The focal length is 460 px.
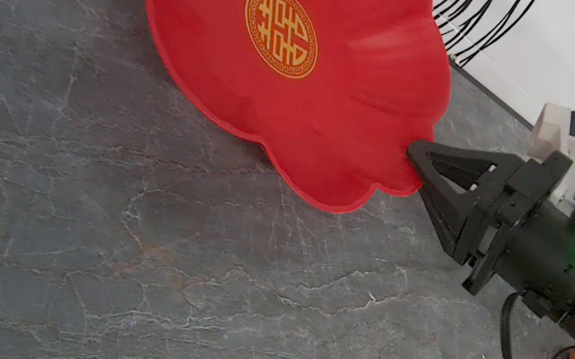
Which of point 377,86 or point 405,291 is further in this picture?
point 377,86

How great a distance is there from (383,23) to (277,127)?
136 millimetres

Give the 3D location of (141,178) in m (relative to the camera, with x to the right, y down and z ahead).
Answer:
(-0.078, 0.002, 0.275)

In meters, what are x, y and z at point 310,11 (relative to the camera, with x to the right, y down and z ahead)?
(0.020, -0.110, 0.355)

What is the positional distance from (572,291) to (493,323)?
13.1cm

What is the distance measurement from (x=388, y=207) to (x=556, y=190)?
12.6 cm

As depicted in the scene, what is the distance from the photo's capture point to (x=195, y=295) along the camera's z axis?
26.1 cm

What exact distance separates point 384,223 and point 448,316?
0.293 feet

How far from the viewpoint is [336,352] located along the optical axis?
0.939 feet

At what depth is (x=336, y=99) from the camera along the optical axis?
36.4 cm

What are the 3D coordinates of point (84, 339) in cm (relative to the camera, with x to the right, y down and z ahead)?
(-9.5, 7.3, 22.8)

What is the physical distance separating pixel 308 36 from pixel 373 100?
0.223 ft

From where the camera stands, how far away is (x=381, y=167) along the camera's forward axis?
32.9cm

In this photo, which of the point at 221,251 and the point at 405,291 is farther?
the point at 405,291

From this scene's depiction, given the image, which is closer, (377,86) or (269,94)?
(269,94)

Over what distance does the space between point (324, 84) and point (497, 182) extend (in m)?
0.14

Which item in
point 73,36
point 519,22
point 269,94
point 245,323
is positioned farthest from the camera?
point 519,22

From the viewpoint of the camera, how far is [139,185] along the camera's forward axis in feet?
0.90

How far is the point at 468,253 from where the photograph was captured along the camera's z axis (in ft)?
0.98

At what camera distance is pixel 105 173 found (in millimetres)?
267

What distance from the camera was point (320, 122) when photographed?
0.34 meters

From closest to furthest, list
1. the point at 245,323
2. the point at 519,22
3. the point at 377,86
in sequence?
the point at 245,323, the point at 377,86, the point at 519,22

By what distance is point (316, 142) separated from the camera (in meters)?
0.33
